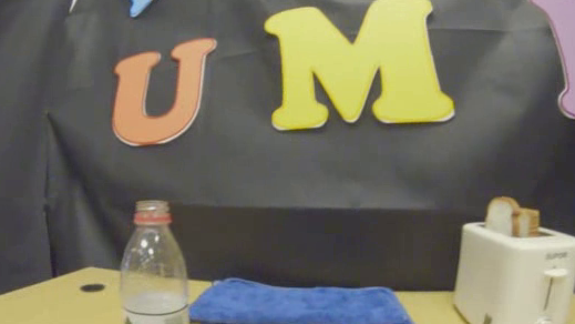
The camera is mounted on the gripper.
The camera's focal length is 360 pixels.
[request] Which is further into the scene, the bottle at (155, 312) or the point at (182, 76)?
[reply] The point at (182, 76).
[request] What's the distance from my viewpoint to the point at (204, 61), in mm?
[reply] 835 mm.
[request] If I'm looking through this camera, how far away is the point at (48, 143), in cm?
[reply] 91.0 cm.
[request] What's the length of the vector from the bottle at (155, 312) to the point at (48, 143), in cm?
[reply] 91.6 cm.
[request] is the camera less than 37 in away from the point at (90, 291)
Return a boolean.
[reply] True
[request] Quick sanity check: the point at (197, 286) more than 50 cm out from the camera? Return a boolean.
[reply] True
